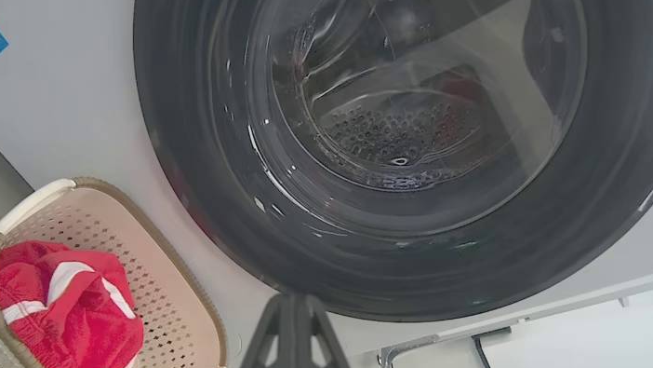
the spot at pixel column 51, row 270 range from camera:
0.339 meters.
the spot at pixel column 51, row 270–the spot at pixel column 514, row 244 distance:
0.394 meters.
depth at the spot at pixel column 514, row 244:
0.419 meters.
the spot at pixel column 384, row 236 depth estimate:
0.459 meters.
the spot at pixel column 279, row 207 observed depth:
0.450 meters.
